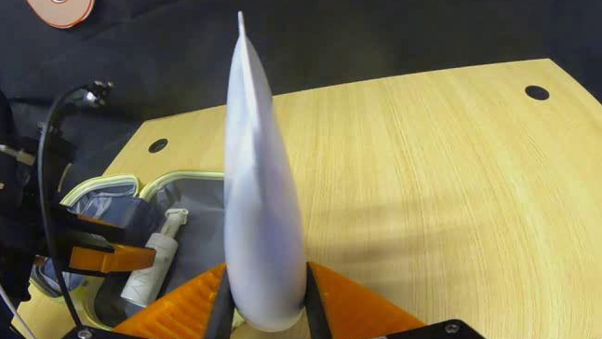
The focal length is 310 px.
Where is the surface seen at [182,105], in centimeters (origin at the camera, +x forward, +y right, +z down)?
(68.8, -29.3, -17.8)

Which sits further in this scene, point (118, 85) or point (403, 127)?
point (118, 85)

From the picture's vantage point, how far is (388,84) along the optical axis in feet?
2.005

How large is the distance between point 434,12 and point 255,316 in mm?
587

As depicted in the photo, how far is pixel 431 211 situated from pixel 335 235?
0.135 metres

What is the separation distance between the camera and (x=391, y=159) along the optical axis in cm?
46.5

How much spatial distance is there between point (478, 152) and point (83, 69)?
85.9 centimetres

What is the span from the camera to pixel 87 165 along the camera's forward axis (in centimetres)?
68.2

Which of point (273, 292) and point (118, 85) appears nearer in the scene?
point (273, 292)

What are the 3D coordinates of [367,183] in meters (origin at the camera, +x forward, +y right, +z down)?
(0.446, 0.100, 0.026)

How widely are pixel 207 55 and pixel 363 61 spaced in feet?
1.063

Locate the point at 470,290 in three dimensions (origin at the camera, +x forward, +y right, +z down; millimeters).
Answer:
(283, 201, 163)

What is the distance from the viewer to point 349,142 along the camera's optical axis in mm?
514

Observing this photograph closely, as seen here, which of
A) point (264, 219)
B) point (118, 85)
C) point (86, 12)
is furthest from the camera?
point (118, 85)

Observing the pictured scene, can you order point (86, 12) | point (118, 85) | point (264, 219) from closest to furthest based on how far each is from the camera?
point (264, 219) → point (86, 12) → point (118, 85)

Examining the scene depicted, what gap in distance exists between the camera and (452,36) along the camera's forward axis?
49.4cm

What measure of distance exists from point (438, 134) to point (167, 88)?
597mm

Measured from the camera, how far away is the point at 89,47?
496 mm

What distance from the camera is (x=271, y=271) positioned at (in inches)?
4.19

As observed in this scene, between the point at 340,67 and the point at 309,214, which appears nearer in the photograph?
the point at 309,214

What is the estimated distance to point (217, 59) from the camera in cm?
56.7

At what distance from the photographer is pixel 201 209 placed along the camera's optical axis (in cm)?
47.0

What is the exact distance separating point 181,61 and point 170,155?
9.56 inches
